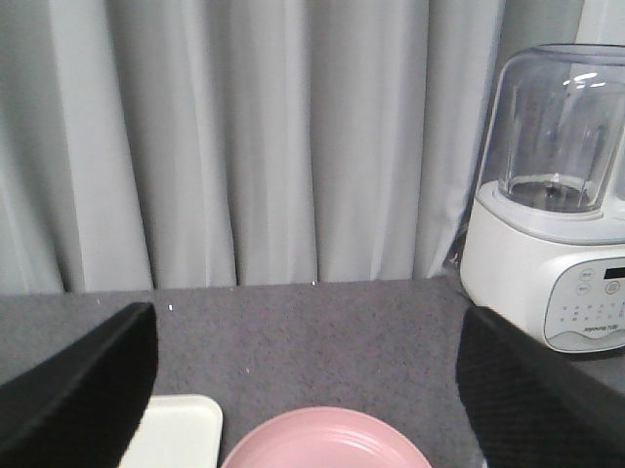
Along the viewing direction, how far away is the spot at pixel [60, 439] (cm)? around 7.6 centimeters
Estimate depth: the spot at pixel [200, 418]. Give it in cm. around 51.6 centimeters
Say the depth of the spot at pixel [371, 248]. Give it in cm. around 77.4 centimeters
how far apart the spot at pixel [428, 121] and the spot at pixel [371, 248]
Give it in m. around 0.215 meters
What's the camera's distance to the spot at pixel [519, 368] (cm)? around 9.3 centimeters
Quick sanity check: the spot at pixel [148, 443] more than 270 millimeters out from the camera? yes
